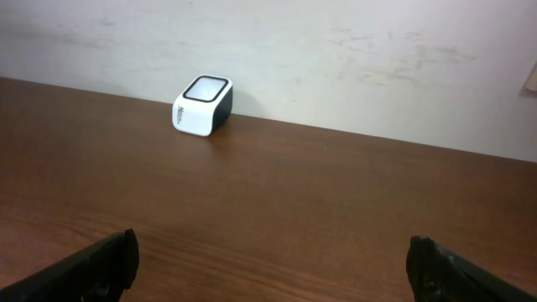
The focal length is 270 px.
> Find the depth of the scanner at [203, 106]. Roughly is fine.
52 cm
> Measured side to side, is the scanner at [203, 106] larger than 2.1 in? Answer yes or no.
Yes
